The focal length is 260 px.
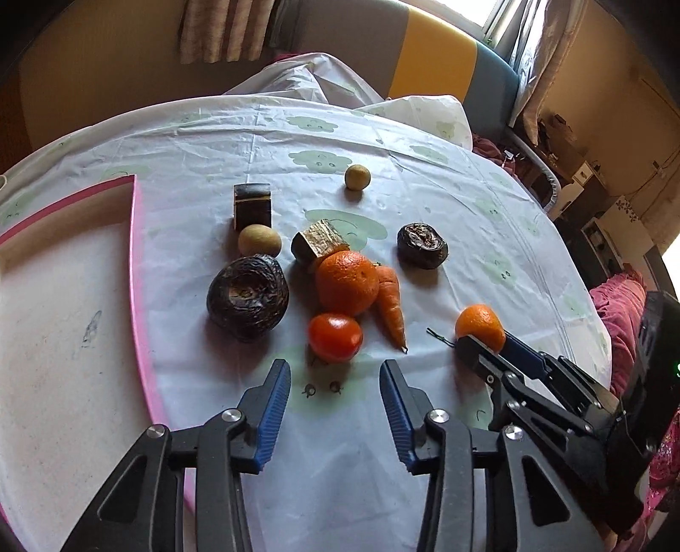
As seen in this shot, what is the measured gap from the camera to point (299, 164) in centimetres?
23.7

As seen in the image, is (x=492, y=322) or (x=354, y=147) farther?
(x=354, y=147)

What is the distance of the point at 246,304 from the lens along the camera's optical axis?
129 mm

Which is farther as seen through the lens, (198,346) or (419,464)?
(198,346)

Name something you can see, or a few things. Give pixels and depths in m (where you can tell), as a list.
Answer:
- shallow pink-rimmed tray (136,272)
- small red tomato (335,338): 0.136 m

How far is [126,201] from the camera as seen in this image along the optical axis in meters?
0.149

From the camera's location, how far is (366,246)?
205mm

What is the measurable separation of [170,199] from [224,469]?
20.9 centimetres

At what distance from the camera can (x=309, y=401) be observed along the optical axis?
0.443ft

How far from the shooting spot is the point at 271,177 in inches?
8.58

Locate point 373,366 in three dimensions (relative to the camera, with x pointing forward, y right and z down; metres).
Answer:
(0.155, 0.024, 0.043)

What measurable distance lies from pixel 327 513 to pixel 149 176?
0.296 m

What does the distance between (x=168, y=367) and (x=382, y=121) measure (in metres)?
0.444

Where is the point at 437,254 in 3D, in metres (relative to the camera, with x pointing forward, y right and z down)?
(0.195, 0.082, -0.033)

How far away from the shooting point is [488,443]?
64mm

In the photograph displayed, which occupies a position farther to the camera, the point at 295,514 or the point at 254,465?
the point at 295,514

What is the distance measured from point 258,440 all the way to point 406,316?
0.138 m

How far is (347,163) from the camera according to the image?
0.853 ft
